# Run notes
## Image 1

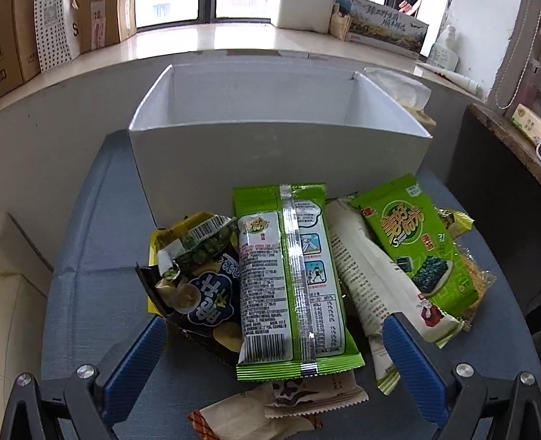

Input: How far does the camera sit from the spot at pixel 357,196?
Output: Roughly 25.3 centimetres from the viewpoint.
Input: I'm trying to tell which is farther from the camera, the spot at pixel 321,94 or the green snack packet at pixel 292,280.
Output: The spot at pixel 321,94 is further away.
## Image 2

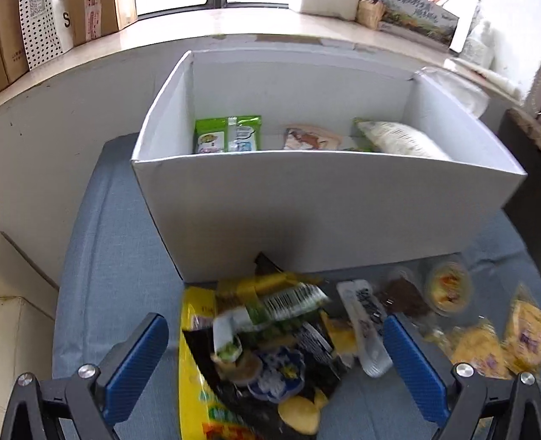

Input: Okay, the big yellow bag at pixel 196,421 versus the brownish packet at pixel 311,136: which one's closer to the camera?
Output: The big yellow bag is in front.
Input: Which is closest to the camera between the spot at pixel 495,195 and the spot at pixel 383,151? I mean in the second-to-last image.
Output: Looks like the spot at pixel 383,151.
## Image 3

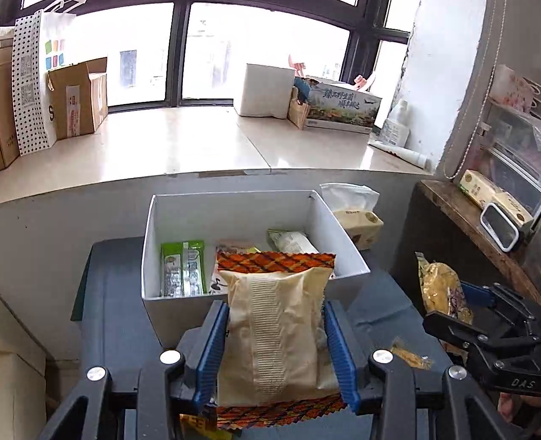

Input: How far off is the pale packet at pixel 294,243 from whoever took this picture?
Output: I'd say 44.0 centimetres.
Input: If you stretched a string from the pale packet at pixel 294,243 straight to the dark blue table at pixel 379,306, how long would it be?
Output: That's roughly 19.7 centimetres.
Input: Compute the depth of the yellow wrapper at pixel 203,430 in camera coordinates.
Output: 21.8 centimetres or so.
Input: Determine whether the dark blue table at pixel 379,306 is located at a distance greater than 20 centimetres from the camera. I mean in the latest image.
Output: Yes
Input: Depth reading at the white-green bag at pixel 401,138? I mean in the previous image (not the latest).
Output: 24.9 centimetres, roughly.
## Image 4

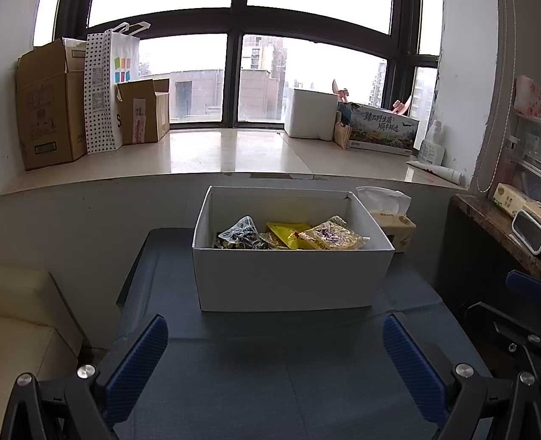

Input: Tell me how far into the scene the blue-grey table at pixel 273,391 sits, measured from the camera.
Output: 27.1 centimetres or so.
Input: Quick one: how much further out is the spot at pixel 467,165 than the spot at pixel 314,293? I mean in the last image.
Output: 29.0 centimetres more distance.
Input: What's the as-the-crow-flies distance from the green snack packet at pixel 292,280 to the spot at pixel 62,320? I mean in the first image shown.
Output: Just about 22.4 centimetres.
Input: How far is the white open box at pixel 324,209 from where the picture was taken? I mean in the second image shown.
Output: Looks like 14.3 centimetres.
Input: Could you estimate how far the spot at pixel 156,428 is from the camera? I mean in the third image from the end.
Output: It's roughly 12.2 centimetres from the lens.
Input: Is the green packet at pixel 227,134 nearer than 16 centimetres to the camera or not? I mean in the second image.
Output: No
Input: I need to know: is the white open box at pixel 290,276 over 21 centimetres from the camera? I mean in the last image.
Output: Yes
